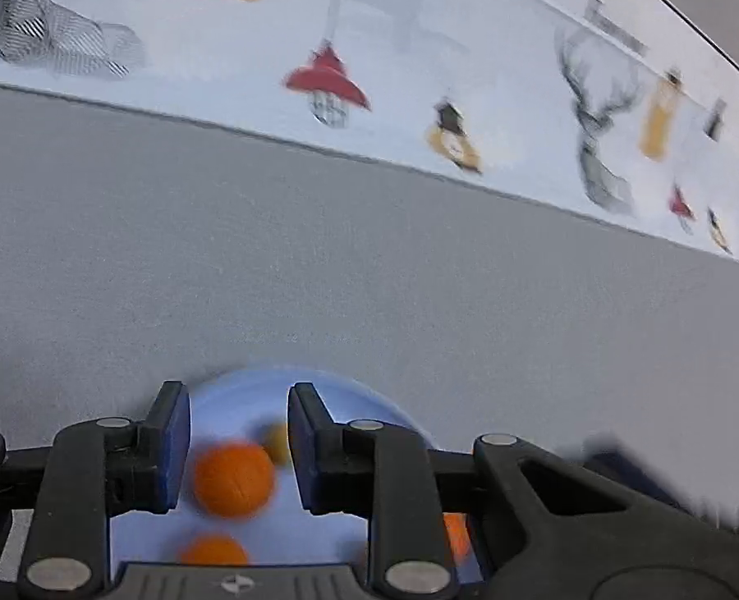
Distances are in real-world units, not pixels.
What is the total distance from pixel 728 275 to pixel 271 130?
0.805m

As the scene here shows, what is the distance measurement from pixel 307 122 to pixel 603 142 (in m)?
0.425

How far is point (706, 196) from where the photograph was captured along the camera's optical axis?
0.894m

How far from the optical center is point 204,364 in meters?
0.307

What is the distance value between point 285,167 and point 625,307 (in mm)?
384

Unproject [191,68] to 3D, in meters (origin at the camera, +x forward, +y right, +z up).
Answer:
(0.411, -0.127, 0.170)

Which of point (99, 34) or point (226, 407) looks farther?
point (99, 34)

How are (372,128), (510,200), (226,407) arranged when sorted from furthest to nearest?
(510,200)
(372,128)
(226,407)

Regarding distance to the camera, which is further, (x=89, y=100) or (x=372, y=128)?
(x=372, y=128)

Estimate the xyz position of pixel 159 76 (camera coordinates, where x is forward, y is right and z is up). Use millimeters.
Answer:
(391, -144, 158)

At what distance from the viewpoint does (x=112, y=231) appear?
1.031 feet

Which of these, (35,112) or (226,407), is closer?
(226,407)

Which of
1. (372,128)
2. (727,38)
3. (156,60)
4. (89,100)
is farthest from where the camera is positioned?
(727,38)

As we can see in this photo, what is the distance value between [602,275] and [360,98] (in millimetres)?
306

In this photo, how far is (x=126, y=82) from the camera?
37.2 cm

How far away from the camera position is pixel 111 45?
375mm

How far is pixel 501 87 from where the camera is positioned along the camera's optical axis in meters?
0.591

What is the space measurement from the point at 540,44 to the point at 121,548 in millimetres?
600

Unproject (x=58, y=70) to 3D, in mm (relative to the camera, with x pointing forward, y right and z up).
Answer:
(342, -200, 151)

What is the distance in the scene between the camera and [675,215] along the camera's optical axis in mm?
816

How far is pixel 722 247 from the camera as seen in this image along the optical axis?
0.912 metres

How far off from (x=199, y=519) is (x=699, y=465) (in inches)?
19.91

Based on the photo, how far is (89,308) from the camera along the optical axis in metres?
0.284
